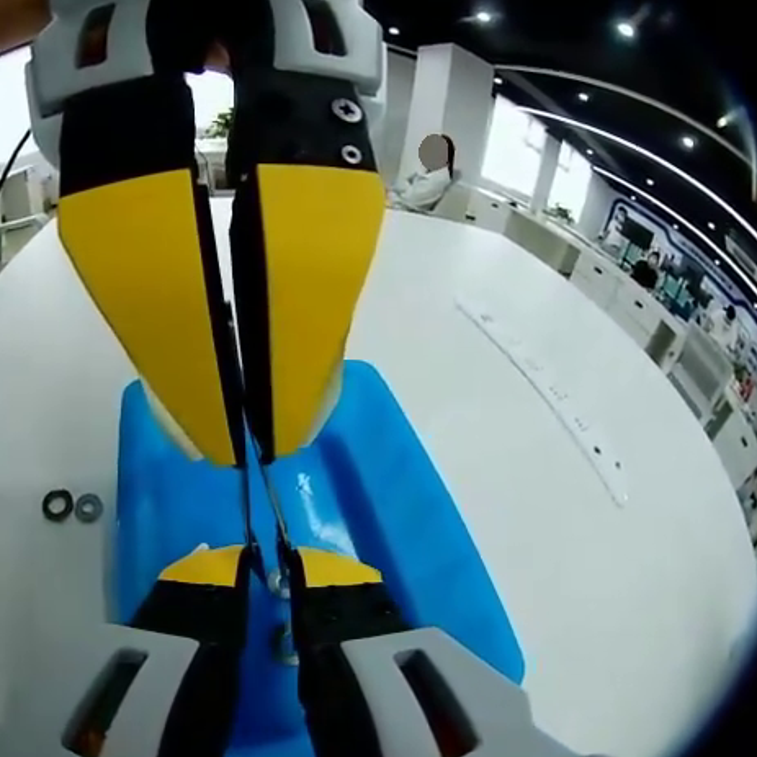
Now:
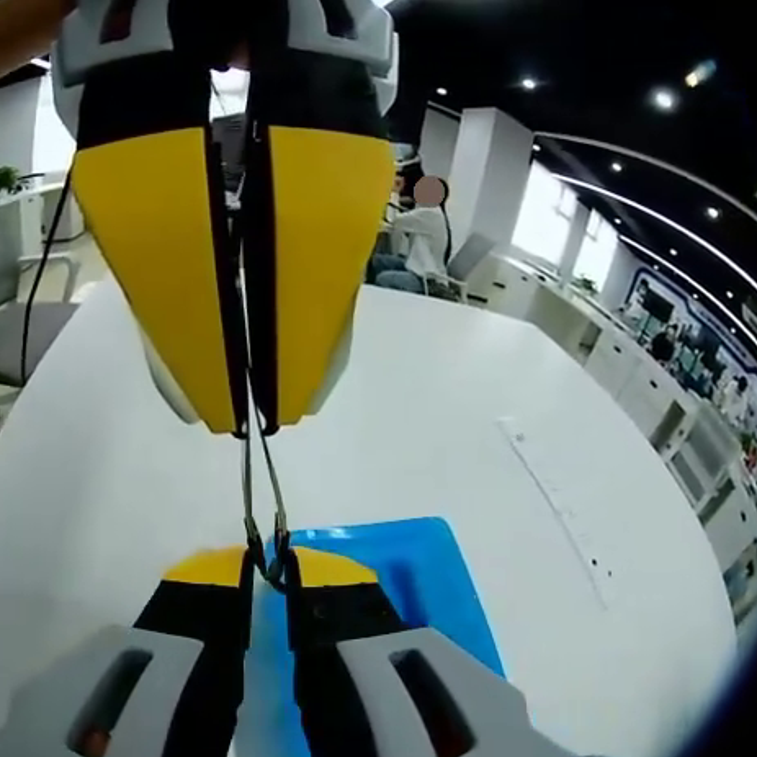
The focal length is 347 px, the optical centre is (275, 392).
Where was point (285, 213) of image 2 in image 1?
moved
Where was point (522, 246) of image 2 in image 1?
[492, 178]
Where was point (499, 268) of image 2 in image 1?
[469, 200]
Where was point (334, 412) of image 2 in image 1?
hidden
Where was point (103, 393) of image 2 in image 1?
[27, 318]
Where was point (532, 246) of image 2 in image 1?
[502, 178]
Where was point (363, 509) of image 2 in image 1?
hidden
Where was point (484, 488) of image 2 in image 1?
[447, 365]
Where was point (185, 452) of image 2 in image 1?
[94, 351]
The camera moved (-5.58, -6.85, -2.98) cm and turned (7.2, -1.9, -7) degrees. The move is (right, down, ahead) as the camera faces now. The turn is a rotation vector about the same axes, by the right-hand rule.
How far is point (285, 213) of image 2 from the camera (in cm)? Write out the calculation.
Match in image 1: it moved, so can't triangulate
Estimated depth ≈ 4.3 cm
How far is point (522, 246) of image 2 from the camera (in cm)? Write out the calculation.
Match in image 1: (492, 178)
Lens distortion: too large to triangulate
Estimated depth ≈ 347.6 cm
